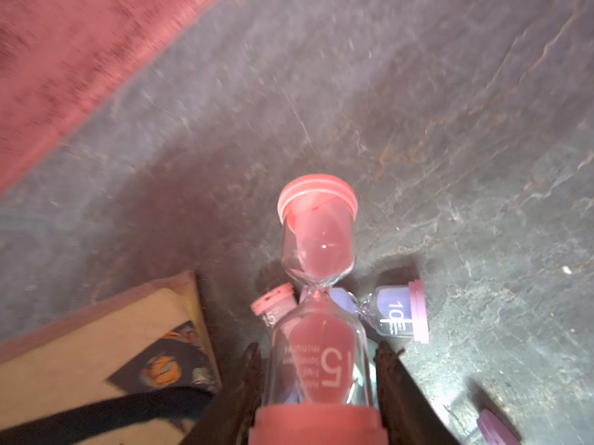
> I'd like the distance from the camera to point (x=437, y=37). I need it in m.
Looks like 0.22 m.
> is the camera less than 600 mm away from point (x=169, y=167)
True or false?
true
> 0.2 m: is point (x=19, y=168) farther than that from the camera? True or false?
true
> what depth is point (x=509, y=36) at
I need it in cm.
It's about 20 cm away.
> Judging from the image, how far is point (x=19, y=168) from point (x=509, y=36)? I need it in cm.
Roughly 79 cm in a straight line.
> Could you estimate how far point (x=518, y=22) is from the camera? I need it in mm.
The depth is 195 mm.
